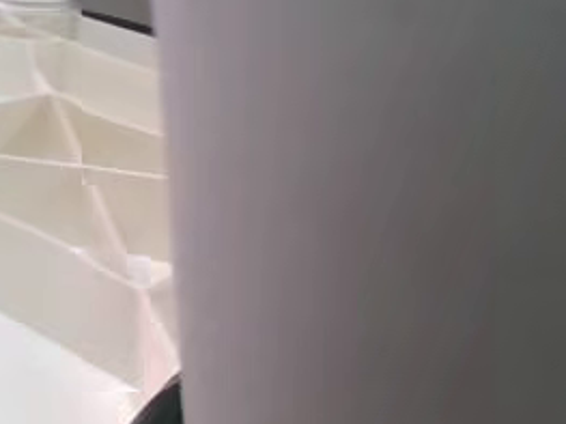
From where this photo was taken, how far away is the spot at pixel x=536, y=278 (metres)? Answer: 0.048
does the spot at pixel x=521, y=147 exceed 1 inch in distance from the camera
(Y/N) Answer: Y
